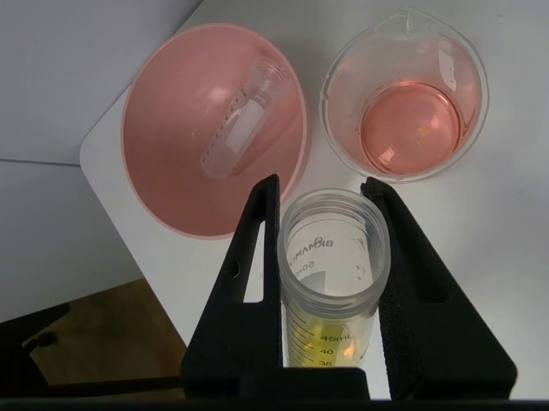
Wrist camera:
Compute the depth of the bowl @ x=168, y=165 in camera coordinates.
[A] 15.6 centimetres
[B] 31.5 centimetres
B

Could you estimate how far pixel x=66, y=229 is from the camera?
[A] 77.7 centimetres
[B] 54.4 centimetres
B

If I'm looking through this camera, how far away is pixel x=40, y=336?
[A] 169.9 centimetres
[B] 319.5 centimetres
A

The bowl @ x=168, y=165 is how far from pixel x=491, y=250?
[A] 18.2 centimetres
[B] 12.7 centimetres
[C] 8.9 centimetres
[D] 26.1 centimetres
D

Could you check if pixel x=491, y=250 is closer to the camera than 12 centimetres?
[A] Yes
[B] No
B

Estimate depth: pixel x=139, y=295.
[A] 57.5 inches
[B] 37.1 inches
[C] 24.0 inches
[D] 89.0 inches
A

